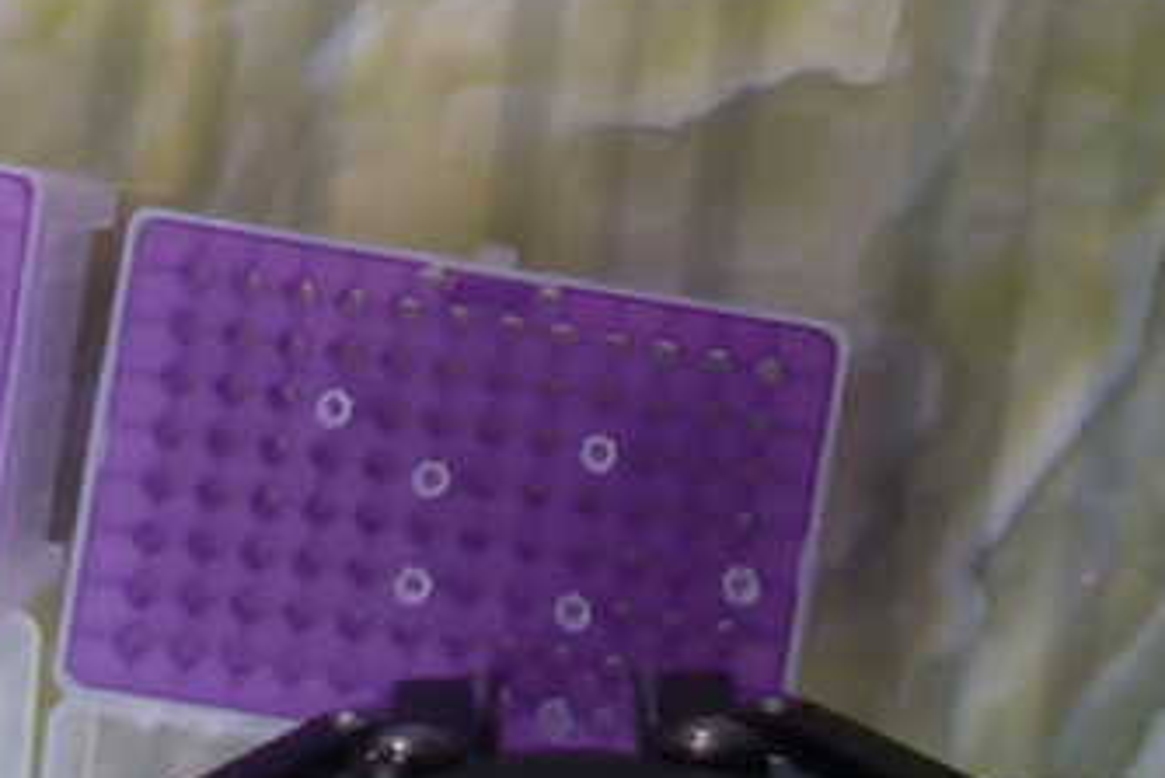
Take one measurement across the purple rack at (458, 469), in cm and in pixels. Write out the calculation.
True size ≈ 11.9 cm
Edges: (96, 447), (805, 561)
Apparent size = √((805 - 96)² + (561 - 447)²) = 718 px
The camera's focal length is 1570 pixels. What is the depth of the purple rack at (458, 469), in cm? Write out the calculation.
Depth = focal length × true size / apparent size = 1570 × 11.9 / 718 = 26.0 cm
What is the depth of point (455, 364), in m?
0.260
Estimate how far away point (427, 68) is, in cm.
30.6
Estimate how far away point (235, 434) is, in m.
0.260
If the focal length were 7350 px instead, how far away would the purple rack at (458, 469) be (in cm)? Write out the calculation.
Depth = focal length × true size / apparent size = 7350 × 11.9 / 718 = 121.8 cm
